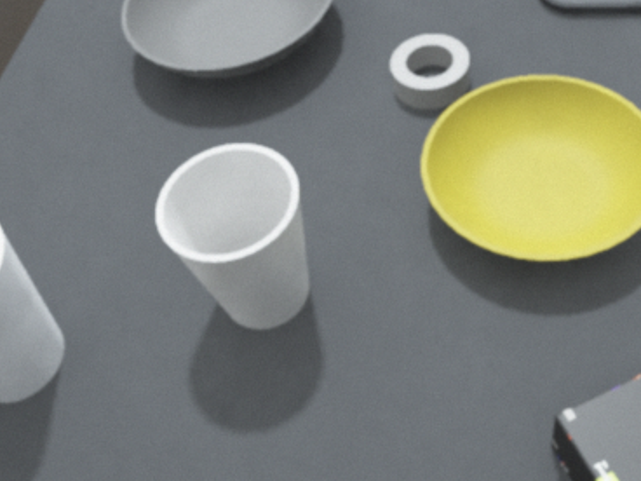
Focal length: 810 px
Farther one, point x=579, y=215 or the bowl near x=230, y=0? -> bowl near x=230, y=0
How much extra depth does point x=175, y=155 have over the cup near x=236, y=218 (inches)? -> 3.5
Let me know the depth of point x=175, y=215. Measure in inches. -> 16.5
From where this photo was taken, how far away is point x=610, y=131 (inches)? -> 18.7
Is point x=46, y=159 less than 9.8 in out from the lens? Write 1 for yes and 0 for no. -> 0
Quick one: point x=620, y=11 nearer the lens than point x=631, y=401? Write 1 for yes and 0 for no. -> 0
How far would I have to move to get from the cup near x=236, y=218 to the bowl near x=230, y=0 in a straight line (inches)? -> 9.6
